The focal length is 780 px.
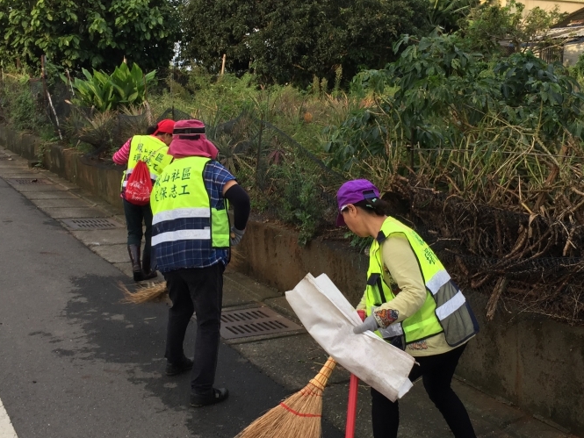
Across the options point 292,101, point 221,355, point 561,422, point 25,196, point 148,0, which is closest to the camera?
point 561,422

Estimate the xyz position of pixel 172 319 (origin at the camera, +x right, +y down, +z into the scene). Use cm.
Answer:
(-77, 65, 506)

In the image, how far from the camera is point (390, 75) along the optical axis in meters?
5.59

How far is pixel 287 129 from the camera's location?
341 inches

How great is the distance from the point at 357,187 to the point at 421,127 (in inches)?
73.1

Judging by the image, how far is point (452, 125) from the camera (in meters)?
5.58

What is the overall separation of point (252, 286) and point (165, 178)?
2882 mm

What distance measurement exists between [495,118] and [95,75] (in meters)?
10.5

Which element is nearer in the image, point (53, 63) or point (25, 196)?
point (25, 196)

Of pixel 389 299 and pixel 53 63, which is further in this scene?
pixel 53 63

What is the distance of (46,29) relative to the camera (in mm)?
17025

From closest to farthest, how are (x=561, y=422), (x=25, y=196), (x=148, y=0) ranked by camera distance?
1. (x=561, y=422)
2. (x=25, y=196)
3. (x=148, y=0)

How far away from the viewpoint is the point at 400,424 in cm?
454

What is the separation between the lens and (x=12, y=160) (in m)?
17.3

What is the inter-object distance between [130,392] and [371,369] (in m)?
2.07

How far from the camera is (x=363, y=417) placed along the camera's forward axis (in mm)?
4576

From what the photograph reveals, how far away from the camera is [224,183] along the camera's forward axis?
15.3 feet

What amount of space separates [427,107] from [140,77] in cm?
931

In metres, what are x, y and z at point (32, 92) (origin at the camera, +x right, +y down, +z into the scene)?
(-5.66, -2.76, 17.19)

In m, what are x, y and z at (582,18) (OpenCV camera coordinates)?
(10.12, -6.97, 26.99)

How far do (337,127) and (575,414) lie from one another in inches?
116

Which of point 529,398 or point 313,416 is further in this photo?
point 529,398

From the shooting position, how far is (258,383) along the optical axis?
5.11 meters
